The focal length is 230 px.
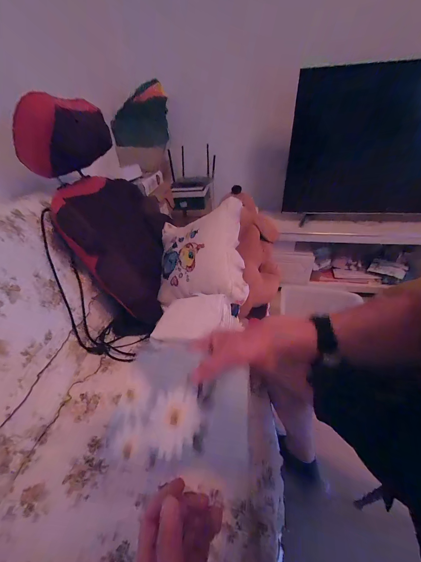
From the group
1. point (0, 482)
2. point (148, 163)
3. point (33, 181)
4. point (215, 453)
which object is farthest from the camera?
point (148, 163)

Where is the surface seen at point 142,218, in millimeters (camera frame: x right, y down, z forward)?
(-264, -243, 911)

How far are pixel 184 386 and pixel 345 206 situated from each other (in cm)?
154.4

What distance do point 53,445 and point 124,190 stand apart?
2.588 feet

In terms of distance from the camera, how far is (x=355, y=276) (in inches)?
59.88

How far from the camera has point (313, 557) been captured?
1.835 ft

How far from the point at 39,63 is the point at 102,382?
146.2 centimetres

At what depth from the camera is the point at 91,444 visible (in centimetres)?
50.3

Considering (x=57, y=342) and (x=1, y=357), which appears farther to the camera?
(x=57, y=342)

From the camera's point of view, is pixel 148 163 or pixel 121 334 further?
pixel 148 163

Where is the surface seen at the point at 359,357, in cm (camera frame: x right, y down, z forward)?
(36.3, 18.6, 56.9)

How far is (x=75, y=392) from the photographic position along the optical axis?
0.61 metres

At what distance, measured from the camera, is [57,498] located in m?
0.43

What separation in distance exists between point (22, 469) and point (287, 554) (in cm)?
63.8

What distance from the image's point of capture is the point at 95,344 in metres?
0.69

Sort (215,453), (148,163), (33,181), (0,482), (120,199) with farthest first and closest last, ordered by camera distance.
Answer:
(148,163) → (120,199) → (33,181) → (0,482) → (215,453)

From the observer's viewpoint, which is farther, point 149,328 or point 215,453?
point 149,328

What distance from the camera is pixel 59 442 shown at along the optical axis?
0.51 metres

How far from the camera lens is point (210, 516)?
0.28 m

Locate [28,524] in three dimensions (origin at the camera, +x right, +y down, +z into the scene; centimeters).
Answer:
(-31.7, 42.4, 40.6)

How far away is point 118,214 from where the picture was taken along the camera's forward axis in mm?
816

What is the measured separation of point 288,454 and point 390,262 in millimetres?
1387

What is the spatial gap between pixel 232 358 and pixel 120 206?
2.348 ft
